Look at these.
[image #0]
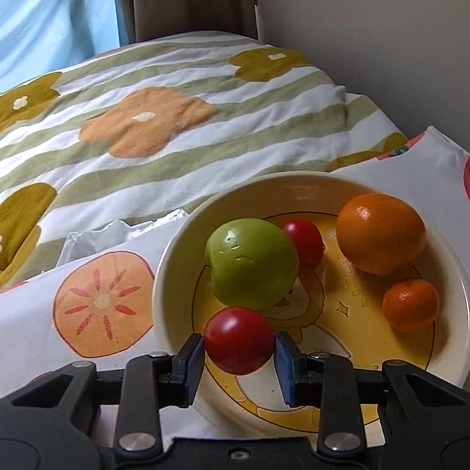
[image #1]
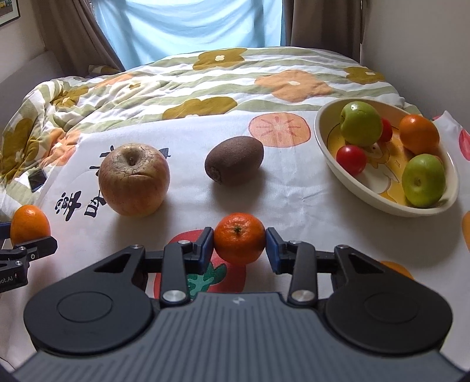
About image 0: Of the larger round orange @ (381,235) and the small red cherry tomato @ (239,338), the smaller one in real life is the small red cherry tomato.
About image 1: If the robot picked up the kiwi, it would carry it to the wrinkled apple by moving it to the left in the frame.
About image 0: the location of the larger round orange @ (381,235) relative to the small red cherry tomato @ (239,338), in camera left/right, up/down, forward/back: 0.088 metres to the right, 0.049 metres up and 0.061 metres forward
